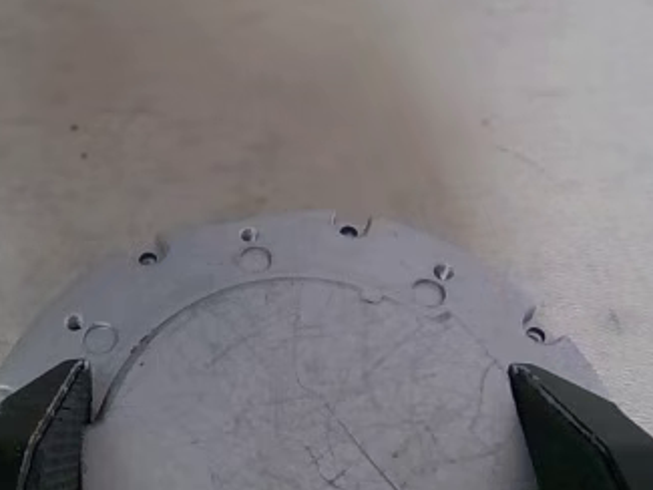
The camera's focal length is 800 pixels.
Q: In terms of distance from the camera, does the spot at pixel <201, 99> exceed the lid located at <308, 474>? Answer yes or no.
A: yes
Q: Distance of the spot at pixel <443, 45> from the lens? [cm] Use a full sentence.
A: The depth of the spot at pixel <443, 45> is 20.6 cm.
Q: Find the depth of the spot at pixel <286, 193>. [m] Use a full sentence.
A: The distance between the lens and the spot at pixel <286, 193> is 0.170 m.
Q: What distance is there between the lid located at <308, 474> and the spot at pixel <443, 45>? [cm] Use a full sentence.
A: The real-world distance between the lid located at <308, 474> and the spot at pixel <443, 45> is approximately 13.7 cm.
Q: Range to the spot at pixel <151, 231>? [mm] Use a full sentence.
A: From the lens, the spot at pixel <151, 231> is about 158 mm away.
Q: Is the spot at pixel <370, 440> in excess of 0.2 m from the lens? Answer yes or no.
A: no
